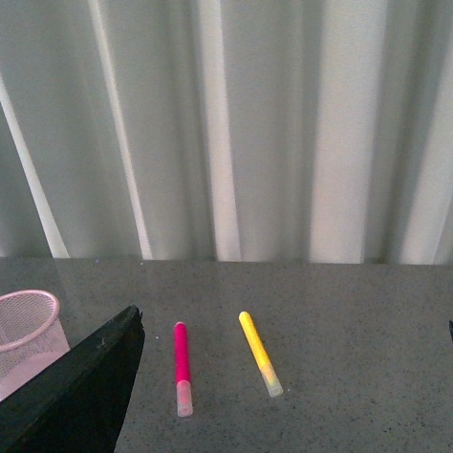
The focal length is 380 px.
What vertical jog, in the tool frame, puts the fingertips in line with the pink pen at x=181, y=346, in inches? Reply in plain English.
The up/down offset of the pink pen at x=181, y=346 from the tool axis, in the gripper's frame, is 11.2 in down.
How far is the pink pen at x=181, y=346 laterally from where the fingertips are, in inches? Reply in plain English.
I need to move sideways to line up with the pink pen at x=181, y=346, and the move is 4.2 in to the left.
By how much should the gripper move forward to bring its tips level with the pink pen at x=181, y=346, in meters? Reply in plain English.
Moving straight along its axis, the tool tip reaches the level of the pink pen at x=181, y=346 after 0.260 m.
